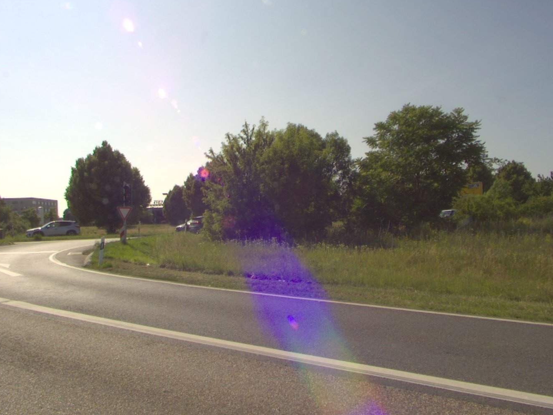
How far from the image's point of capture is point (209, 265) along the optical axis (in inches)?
506

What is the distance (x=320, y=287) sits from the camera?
9.85 meters

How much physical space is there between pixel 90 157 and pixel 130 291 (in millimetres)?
42373

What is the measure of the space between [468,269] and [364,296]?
14.6ft

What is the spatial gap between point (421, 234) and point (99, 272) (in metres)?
18.3

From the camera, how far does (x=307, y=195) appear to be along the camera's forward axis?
78.0 ft

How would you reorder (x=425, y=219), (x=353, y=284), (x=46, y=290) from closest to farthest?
1. (x=46, y=290)
2. (x=353, y=284)
3. (x=425, y=219)

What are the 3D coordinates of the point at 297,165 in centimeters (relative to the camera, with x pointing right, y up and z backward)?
(116, 231, -2380)

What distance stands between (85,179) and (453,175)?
122ft

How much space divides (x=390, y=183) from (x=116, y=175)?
99.2ft

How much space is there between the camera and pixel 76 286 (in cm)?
934

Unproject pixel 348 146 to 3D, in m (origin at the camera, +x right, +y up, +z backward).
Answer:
(5.39, 4.38, -31.53)

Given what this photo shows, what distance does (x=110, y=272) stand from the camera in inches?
481

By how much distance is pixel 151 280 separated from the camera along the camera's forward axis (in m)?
10.6

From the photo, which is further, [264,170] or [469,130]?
[469,130]

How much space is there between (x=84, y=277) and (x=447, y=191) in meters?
26.0

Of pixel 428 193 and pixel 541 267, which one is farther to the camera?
pixel 428 193

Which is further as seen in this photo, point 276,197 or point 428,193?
point 428,193

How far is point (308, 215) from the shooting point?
24779mm

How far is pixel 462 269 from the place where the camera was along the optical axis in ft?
39.1

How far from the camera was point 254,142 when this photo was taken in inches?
1021

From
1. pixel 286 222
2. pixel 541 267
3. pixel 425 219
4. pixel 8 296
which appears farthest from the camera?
pixel 425 219

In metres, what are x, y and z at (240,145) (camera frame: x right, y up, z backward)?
(-2.46, 4.03, -27.47)
